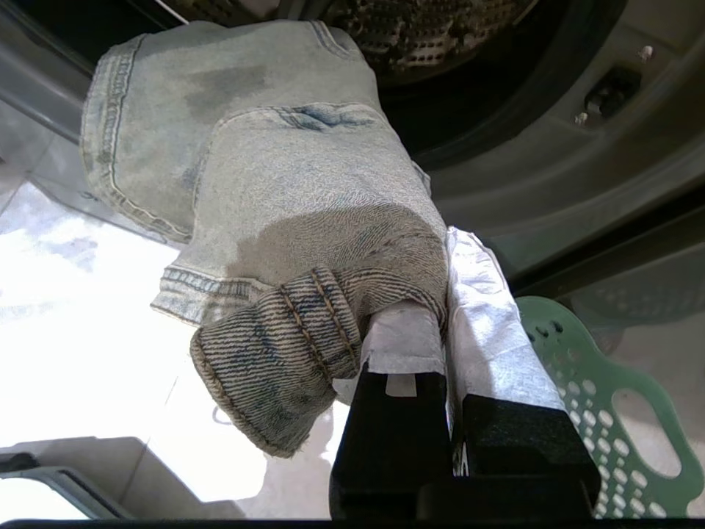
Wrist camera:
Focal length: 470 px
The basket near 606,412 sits fifty-one centimetres from the camera.
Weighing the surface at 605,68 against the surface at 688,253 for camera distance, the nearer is the surface at 605,68.
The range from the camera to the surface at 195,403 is seventy-two centimetres.
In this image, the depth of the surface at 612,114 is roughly twenty-eight centimetres.
